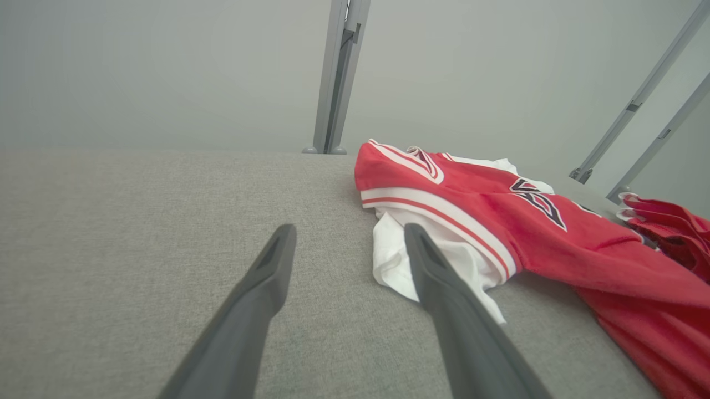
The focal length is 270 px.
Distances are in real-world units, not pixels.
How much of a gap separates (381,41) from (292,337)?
1.927ft

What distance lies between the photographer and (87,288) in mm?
148

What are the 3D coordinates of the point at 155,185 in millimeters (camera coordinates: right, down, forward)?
(-174, -7, 238)

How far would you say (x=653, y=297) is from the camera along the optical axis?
172 mm

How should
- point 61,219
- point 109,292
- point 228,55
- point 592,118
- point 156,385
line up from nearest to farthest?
point 156,385
point 109,292
point 61,219
point 228,55
point 592,118

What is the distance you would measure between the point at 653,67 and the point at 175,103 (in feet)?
4.41

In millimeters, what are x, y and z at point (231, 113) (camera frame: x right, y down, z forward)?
(-249, -163, 558)

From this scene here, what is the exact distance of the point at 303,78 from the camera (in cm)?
56.0

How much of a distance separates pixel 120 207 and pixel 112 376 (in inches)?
5.25

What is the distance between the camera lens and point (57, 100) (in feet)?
1.47

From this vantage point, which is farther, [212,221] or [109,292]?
[212,221]

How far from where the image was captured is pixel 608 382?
0.17 m

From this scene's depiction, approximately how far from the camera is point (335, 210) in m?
0.25

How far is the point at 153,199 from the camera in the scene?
0.22 metres

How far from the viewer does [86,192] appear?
0.703 feet

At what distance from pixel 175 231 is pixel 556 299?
0.30 metres

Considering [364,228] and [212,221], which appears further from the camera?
[364,228]
